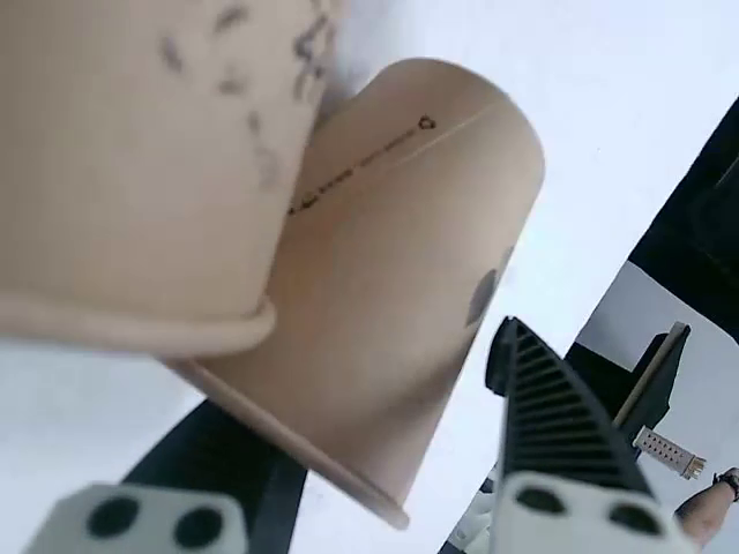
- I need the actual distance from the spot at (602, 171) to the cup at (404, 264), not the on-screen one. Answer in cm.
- Roughly 25.0 centimeters.
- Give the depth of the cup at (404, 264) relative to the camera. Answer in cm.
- Roughly 10.5 centimeters.
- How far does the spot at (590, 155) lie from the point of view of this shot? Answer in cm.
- Roughly 29.0 centimeters.
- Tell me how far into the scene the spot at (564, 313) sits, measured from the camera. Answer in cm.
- Roughly 36.9 centimeters.
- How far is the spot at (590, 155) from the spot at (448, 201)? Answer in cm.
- Roughly 21.2 centimeters.
